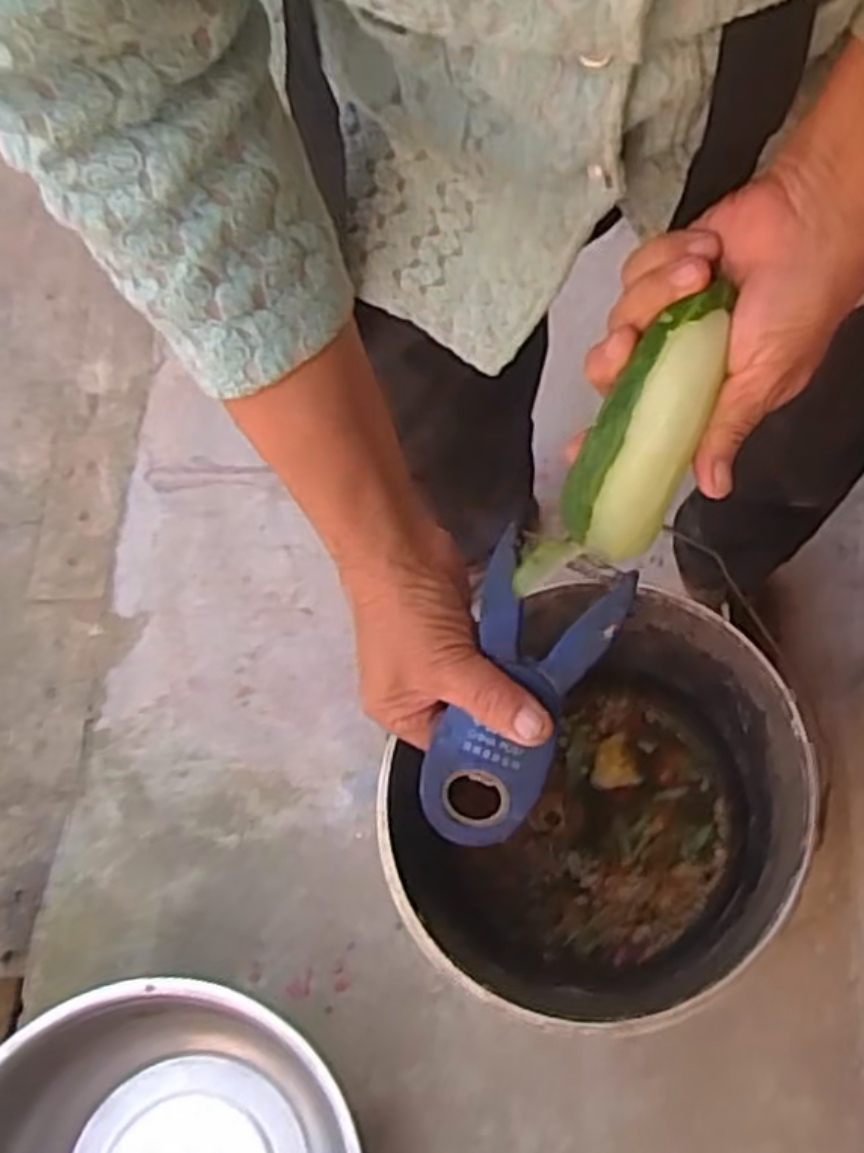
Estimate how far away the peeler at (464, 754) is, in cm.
43.0
